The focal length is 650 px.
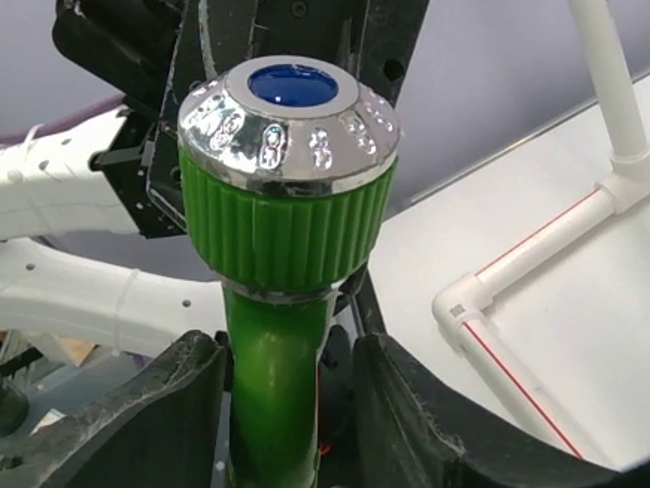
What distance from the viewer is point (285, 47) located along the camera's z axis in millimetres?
212

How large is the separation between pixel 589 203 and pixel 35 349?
2.672ft

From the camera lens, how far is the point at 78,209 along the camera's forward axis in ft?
1.244

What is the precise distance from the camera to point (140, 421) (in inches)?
3.51

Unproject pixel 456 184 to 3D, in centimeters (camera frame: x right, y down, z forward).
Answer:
(14.2, -6.4, 70.6)

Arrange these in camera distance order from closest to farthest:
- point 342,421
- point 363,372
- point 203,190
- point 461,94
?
point 203,190 < point 363,372 < point 342,421 < point 461,94

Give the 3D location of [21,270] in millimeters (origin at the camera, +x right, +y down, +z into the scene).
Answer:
(-225, 20, 466)

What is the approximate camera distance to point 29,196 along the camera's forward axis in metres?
0.384

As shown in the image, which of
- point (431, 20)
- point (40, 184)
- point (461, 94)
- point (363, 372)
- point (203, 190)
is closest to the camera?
point (203, 190)

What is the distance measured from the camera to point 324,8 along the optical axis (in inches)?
8.43

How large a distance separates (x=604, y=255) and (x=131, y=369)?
0.556 metres

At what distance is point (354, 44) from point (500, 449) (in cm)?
16.6

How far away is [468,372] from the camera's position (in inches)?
20.80

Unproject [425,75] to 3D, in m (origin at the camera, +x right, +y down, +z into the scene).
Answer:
(0.106, -0.178, 0.694)

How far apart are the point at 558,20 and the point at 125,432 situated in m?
0.700

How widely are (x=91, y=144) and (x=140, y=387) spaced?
11.45 inches

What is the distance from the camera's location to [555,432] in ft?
1.418

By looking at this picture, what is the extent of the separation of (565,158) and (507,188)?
0.061 metres

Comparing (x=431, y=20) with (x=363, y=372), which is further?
(x=431, y=20)

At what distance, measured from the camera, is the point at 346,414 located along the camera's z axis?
0.534 meters

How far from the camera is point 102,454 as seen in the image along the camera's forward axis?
7.6cm

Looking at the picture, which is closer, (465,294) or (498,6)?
(465,294)

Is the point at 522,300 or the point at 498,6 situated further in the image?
the point at 498,6
